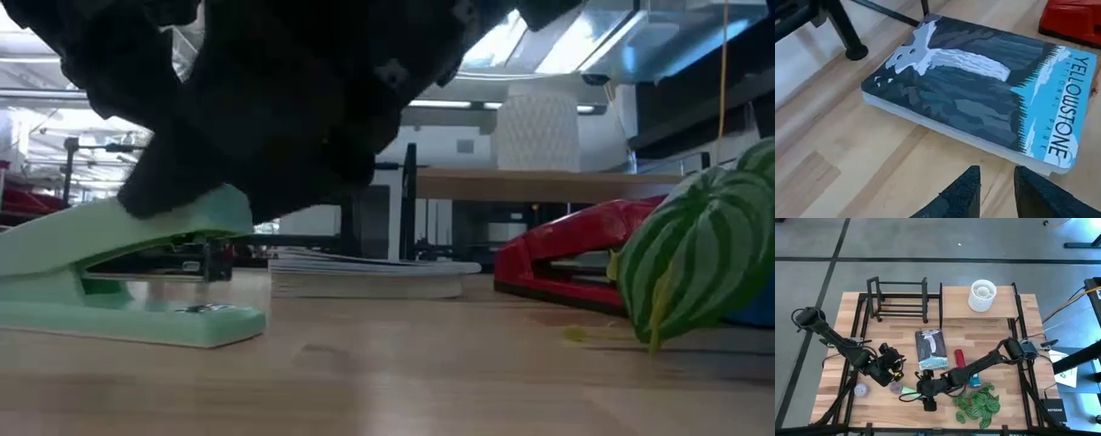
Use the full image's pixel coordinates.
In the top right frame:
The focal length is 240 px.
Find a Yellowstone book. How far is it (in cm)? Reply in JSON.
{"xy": [981, 96], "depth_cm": 23.8}
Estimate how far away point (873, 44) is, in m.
0.321
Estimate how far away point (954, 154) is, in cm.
23.7
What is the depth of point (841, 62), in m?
0.305
